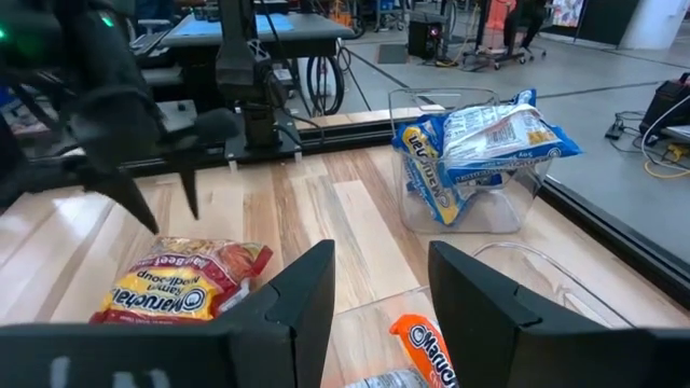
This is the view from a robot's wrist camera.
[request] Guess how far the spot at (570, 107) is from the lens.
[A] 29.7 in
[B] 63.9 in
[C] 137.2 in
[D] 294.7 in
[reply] [C] 137.2 in
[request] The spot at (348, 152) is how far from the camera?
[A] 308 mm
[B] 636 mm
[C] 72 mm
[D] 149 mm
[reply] [B] 636 mm
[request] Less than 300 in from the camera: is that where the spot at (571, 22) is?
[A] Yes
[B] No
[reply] [A] Yes
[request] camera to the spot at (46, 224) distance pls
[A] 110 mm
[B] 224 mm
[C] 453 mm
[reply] [C] 453 mm
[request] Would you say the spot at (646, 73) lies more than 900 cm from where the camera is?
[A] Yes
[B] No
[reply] [B] No
